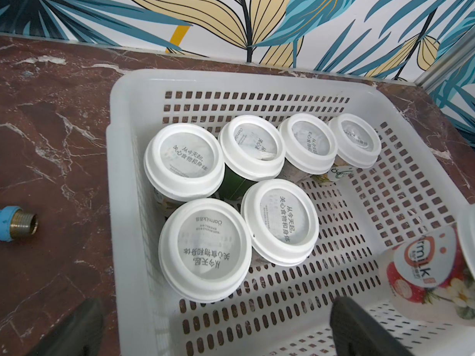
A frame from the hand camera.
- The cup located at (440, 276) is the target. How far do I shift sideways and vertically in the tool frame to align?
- right: 140 mm, down: 45 mm
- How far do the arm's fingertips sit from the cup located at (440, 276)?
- 155 mm
